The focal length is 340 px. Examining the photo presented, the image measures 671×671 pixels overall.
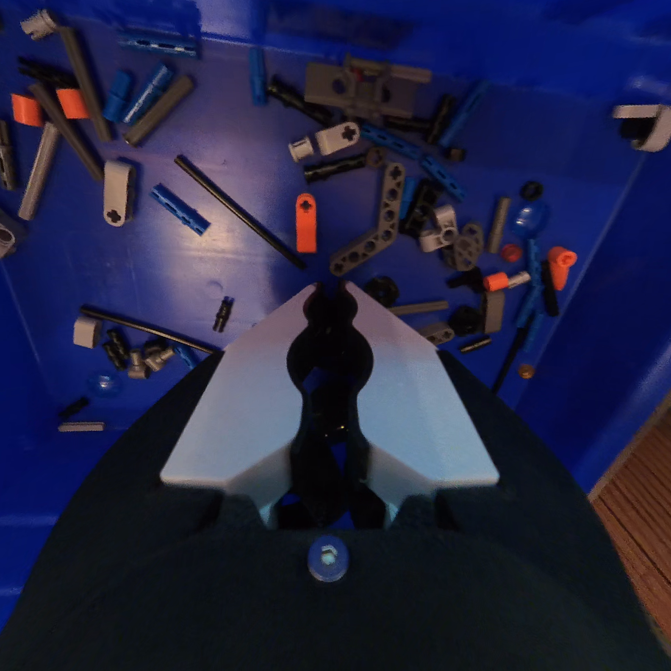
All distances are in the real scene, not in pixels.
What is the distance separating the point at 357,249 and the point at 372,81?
5.8 cm

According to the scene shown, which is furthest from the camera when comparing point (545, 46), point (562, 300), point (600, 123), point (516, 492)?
point (562, 300)

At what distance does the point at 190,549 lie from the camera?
0.168 ft

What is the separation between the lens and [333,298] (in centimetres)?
16.0

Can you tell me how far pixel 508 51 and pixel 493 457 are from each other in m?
0.109

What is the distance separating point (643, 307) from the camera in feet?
0.462

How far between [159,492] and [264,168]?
0.115 m

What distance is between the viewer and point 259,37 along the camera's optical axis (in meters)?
0.102

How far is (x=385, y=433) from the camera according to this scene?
0.239 ft

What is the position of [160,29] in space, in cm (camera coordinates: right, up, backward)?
(-5.5, 9.7, -10.3)

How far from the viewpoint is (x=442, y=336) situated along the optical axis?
172 millimetres

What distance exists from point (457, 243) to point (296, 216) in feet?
0.219

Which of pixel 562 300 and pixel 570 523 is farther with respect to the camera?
pixel 562 300

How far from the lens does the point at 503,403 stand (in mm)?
80

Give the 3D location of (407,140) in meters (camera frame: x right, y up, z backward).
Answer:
(0.028, 0.076, -0.129)

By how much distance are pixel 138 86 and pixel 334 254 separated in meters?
0.090

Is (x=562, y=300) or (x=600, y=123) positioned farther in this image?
(x=562, y=300)

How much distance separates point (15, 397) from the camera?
0.158m

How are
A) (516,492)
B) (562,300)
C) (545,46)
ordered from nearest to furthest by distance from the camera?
(516,492) < (545,46) < (562,300)

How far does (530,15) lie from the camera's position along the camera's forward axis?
0.074 m

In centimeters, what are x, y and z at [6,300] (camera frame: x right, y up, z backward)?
(-14.4, 1.6, -14.6)

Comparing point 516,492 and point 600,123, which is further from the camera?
point 600,123

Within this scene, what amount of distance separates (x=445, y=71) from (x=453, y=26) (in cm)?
3.6
